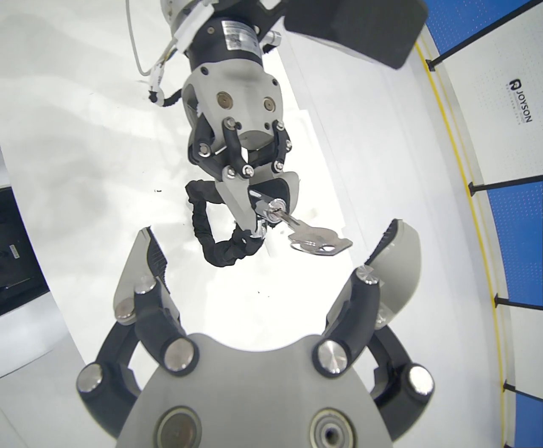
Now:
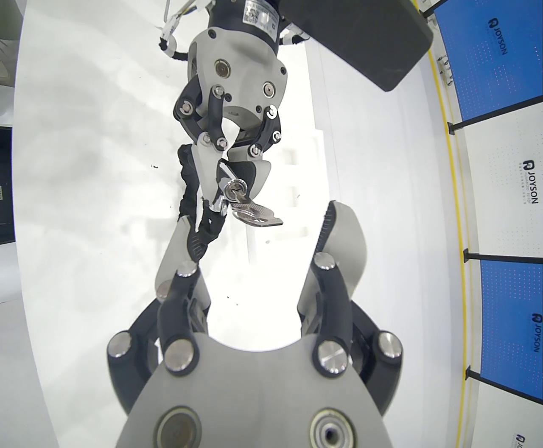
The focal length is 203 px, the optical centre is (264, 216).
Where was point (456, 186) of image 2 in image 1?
[448, 123]
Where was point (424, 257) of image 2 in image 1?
[431, 201]
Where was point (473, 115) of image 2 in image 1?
[450, 46]
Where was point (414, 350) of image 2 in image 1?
[440, 292]
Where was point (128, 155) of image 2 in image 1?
[129, 188]
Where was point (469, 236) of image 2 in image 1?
[471, 169]
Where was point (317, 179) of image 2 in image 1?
[313, 160]
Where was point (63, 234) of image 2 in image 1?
[94, 278]
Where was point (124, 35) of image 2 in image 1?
[87, 70]
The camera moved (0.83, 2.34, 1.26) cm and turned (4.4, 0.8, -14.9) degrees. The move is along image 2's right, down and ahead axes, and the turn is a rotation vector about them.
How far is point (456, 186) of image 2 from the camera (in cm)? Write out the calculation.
Same point in image 1: (448, 123)
Lens distortion: too large to triangulate
Estimated depth ≈ 202.9 cm
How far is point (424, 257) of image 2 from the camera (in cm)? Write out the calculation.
Same point in image 1: (431, 201)
Lens distortion: too large to triangulate
Estimated depth ≈ 175.4 cm
